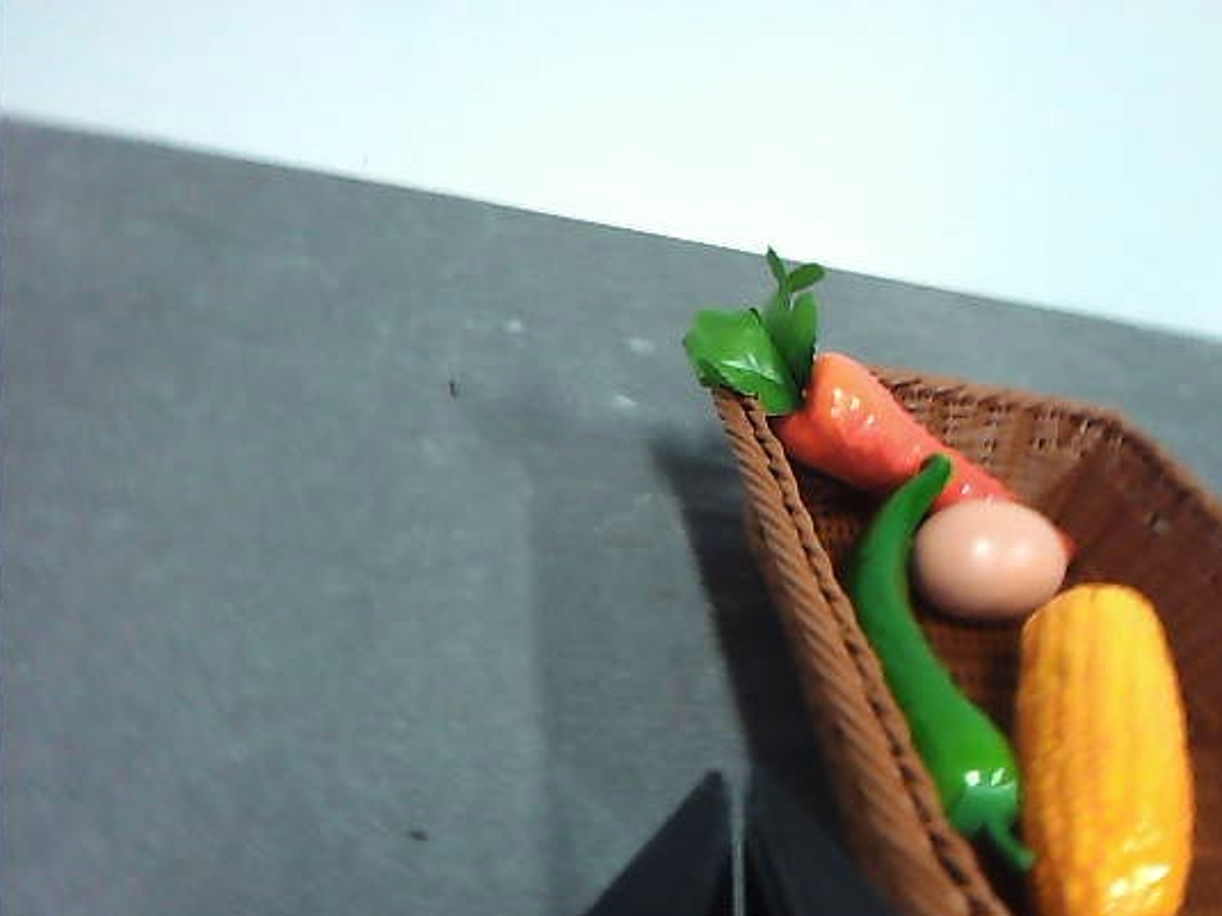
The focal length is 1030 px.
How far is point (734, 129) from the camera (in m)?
0.711
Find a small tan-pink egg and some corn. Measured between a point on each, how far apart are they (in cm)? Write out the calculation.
Small tan-pink egg: at (990, 560), depth ~ 36.7 cm
Corn: at (1104, 773), depth ~ 26.7 cm
Gap in the image plane ~ 5.4 cm
Depth gap = 36.7 - 26.7 = 10.0 cm
Distance = sqrt(gap in the image plane**2 + depth gap**2) = sqrt(5.4**2 + 10.0**2) = 11.4 cm
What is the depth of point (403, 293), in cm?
54.5
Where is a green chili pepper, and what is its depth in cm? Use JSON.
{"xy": [914, 663], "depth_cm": 30.0}
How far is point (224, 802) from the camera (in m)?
0.259
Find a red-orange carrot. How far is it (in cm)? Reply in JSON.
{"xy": [871, 428], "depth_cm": 38.3}
